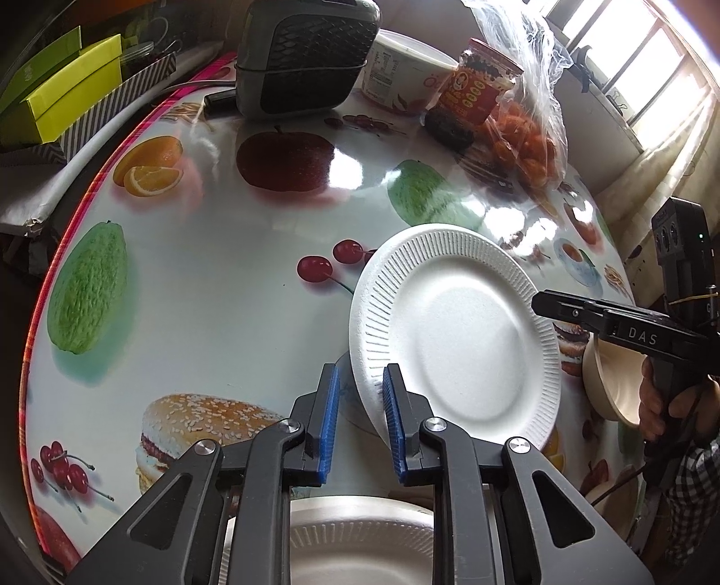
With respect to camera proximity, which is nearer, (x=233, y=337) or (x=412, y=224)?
(x=233, y=337)

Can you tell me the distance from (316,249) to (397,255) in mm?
50

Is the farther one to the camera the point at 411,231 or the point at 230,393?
the point at 411,231

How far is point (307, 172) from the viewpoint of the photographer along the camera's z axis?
191 millimetres

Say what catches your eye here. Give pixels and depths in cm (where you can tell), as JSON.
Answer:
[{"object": "beige bowl", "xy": [612, 383]}, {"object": "white foam plate", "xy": [455, 342], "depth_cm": 16.3}, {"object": "sauce jar", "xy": [482, 86], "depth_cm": 19.5}, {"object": "white tub", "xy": [405, 72], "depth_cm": 22.0}, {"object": "grey fan heater", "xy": [306, 50]}]

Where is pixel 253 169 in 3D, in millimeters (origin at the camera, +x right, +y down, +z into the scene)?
(-78, -99, 179)

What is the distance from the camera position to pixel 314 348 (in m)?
0.145

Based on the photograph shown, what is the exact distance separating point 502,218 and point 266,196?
221 mm

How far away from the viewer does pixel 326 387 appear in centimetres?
10.2

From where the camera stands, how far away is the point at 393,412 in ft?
0.288

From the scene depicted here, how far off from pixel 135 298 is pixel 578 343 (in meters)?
0.369

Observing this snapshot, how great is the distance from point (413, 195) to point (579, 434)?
0.883ft

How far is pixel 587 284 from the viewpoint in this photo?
0.869 ft

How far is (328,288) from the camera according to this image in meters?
0.160

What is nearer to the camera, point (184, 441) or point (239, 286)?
point (184, 441)

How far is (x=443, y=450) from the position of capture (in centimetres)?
6.7

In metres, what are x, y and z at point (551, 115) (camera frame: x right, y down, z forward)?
(0.273, -0.264, 0.251)

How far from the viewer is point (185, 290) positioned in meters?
0.134
